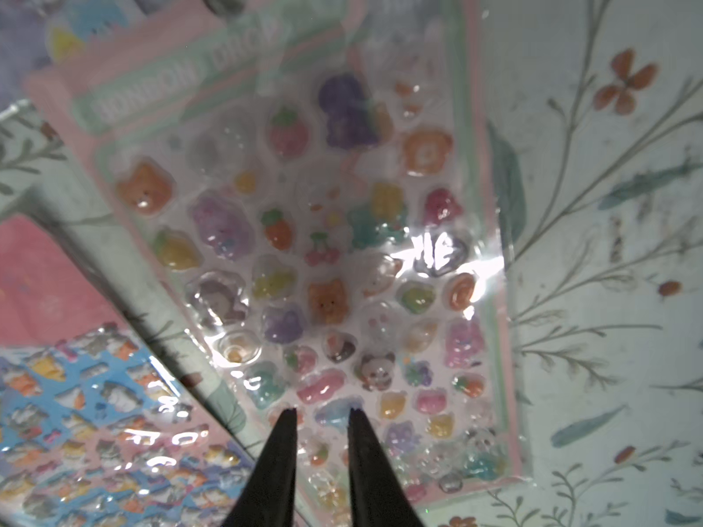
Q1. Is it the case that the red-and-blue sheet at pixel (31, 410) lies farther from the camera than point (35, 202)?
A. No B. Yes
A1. B. Yes

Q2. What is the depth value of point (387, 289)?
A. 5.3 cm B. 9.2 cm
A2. B. 9.2 cm

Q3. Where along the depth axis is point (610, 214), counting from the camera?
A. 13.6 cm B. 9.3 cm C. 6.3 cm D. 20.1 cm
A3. B. 9.3 cm

